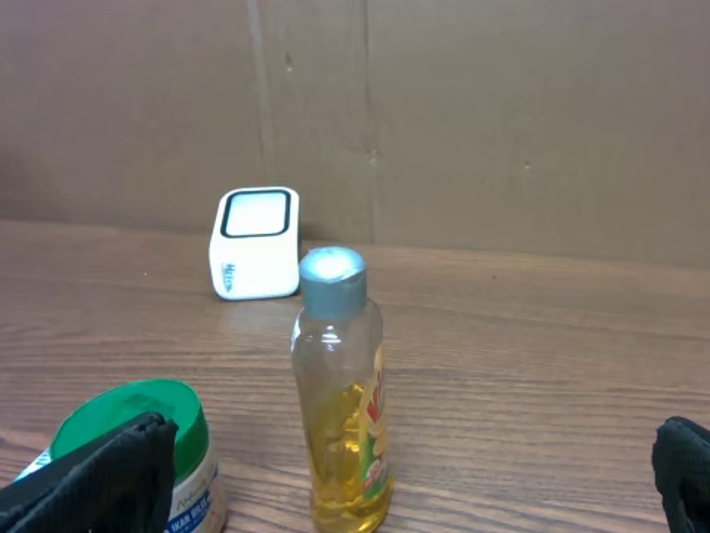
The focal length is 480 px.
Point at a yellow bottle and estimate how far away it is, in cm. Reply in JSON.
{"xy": [336, 332], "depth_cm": 22.5}
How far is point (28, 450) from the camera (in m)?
0.325
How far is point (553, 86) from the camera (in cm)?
54.1
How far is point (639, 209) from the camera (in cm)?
58.0
